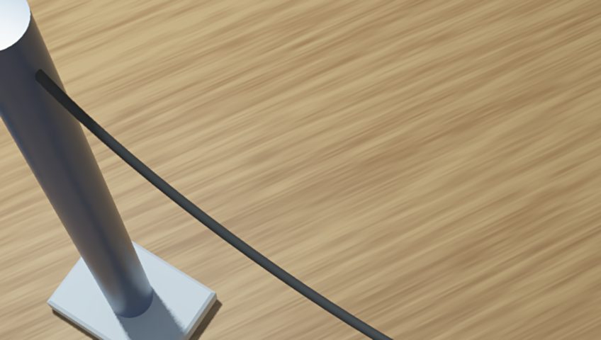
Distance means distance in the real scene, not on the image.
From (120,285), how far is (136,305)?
0.041 meters

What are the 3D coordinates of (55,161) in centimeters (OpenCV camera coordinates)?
(-10.1, -0.4, 42.5)

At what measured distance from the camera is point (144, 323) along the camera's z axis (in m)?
0.619

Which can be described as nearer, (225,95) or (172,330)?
(172,330)

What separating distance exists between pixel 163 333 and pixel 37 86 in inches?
10.75

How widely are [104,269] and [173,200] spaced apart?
15.9cm

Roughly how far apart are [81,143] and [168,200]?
23.9 centimetres

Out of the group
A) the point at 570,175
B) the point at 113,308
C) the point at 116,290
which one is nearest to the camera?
the point at 116,290

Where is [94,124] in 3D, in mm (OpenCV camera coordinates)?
(-77, -17, 385)

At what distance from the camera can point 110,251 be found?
1.720ft

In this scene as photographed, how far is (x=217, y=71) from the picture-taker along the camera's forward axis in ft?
2.331

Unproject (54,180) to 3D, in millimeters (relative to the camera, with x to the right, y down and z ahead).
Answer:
(-105, 5, 441)

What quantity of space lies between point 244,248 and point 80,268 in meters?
0.260

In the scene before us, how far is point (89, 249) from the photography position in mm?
516

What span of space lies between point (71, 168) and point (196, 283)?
0.685ft

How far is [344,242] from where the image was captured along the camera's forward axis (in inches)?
25.82

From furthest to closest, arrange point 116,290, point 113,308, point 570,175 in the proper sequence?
point 570,175 > point 113,308 > point 116,290

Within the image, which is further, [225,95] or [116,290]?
[225,95]

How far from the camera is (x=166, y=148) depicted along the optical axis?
0.686m

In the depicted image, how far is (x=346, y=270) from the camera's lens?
0.648 meters

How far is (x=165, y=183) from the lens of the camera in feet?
1.302

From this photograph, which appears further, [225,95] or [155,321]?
[225,95]

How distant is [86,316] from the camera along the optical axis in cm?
62.1
